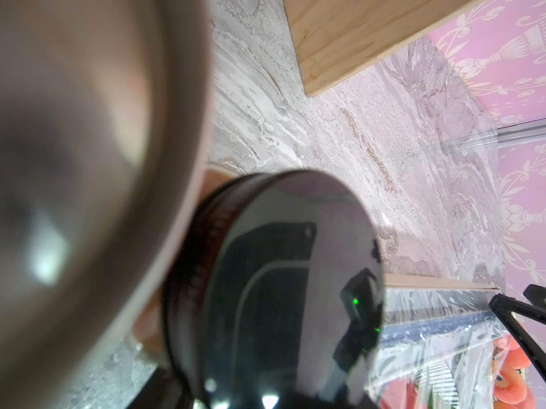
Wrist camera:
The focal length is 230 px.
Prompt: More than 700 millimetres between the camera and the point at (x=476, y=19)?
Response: no

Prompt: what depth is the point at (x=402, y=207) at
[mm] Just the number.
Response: 296

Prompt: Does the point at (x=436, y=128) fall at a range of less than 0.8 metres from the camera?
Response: yes

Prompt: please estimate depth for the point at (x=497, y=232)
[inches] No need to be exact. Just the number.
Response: 23

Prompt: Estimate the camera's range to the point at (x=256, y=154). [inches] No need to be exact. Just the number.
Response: 6

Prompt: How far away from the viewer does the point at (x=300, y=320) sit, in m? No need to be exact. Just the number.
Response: 0.06

